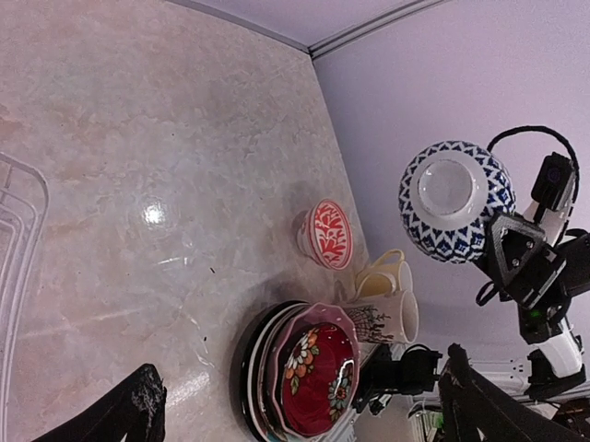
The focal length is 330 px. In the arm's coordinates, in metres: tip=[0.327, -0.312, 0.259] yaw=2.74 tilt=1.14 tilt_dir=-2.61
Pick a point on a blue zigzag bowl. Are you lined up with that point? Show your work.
Blue zigzag bowl: pixel (454, 186)
Spot straight below the gripper: (83, 343)
Error right in the image ≈ 0.161 m
Error up in the image ≈ 0.123 m
Image right, in the arm's axes = (cos(yaw), sin(yaw)) = (cos(2.74), sin(2.74)) = (-0.920, 0.391)
Image up, in the arm's axes = (-sin(yaw), cos(yaw)) = (-0.391, -0.920)
Move = error right * image right + error up * image up = 0.161 * (-0.920, 0.391) + 0.123 * (-0.391, -0.920) = (-0.196, -0.050) m
New position = tip + move = (0.327, -0.312) + (-0.196, -0.050) = (0.131, -0.362) m
Length of the move = sqrt((-0.196)^2 + (-0.050)^2) = 0.202 m
Lined up (within 0.02 m)? 0.202 >= 0.02, so no
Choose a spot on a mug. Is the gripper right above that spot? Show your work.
Mug: pixel (385, 319)
Spot straight below the gripper: (83, 343)
Error right in the image ≈ 0.403 m
Error up in the image ≈ 0.040 m
Image right, in the arm's axes = (cos(yaw), sin(yaw)) = (cos(2.74), sin(2.74)) = (-0.920, 0.391)
Image up, in the arm's axes = (-sin(yaw), cos(yaw)) = (-0.391, -0.920)
Move = error right * image right + error up * image up = 0.403 * (-0.920, 0.391) + 0.040 * (-0.391, -0.920) = (-0.386, 0.121) m
New position = tip + move = (0.327, -0.312) + (-0.386, 0.121) = (-0.059, -0.191) m
Length of the move = sqrt((-0.386)^2 + 0.121^2) = 0.405 m
Lined up (within 0.02 m)? 0.405 >= 0.02, so no
